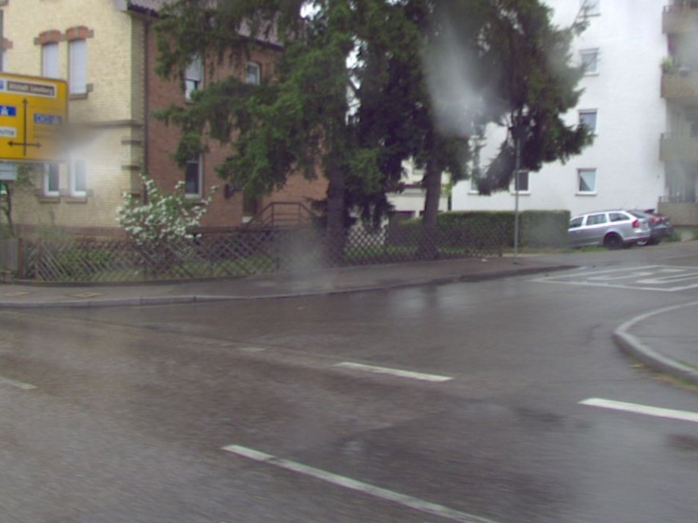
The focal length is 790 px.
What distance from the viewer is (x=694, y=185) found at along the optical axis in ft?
131

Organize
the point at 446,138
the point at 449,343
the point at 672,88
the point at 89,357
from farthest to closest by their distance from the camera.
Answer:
the point at 672,88
the point at 89,357
the point at 446,138
the point at 449,343

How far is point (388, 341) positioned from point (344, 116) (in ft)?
25.5

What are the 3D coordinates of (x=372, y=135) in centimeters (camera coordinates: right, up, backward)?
(63, 324, -2071)

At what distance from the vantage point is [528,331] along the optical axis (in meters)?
10.5

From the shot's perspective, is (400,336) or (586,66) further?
(586,66)

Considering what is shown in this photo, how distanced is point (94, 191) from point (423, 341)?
16119 mm

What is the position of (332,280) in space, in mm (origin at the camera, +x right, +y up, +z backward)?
(-327, -400, -17190)

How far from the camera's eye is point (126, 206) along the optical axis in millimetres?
18750

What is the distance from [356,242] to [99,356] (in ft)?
30.1

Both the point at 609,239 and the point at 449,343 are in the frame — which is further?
the point at 609,239

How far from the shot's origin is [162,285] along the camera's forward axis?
668 inches

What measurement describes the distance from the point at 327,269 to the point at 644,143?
72.2 feet

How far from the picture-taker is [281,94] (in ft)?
59.7

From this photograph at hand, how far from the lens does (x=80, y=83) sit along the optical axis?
23.7 meters

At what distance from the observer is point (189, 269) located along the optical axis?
17633 millimetres

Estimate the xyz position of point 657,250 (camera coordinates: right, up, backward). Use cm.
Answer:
(1105, 37, -2782)

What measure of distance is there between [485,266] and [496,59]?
507 centimetres

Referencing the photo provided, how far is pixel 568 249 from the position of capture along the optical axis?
1116 inches

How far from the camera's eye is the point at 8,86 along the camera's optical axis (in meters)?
19.6

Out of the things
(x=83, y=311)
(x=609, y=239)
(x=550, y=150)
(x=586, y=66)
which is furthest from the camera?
(x=609, y=239)

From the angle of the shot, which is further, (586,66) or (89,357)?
(89,357)

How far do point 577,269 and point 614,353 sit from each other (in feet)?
41.7
